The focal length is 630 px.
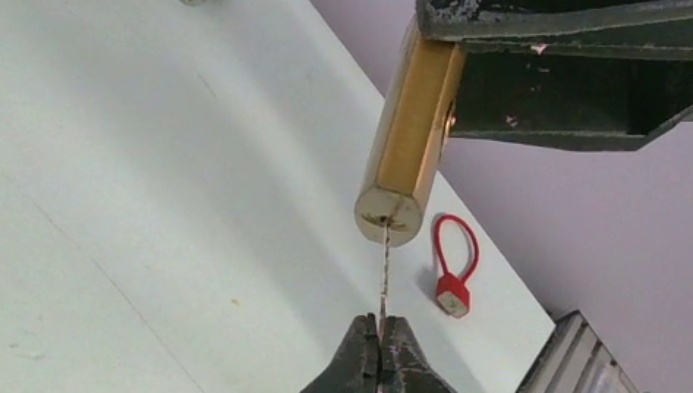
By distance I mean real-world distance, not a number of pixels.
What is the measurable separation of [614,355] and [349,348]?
721 mm

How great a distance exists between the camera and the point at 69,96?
46.0 cm

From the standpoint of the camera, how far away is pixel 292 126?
60.4 centimetres

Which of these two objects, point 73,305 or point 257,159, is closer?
point 73,305

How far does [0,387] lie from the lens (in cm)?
32.0

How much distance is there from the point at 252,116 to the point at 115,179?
164 mm

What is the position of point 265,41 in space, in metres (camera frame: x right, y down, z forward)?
(-0.079, -0.154, 0.658)

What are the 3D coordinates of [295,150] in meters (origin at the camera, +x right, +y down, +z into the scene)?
(-0.045, -0.041, 0.586)

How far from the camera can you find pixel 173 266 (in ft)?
1.408

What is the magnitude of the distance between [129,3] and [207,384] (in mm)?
338

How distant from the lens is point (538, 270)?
76.1cm

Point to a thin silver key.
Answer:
(384, 274)

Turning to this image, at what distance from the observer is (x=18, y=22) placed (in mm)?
470

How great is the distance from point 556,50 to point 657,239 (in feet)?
2.062

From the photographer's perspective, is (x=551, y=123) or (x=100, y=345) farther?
(x=100, y=345)

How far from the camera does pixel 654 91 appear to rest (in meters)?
0.188

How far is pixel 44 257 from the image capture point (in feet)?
1.235

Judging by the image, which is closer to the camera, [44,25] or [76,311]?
[76,311]
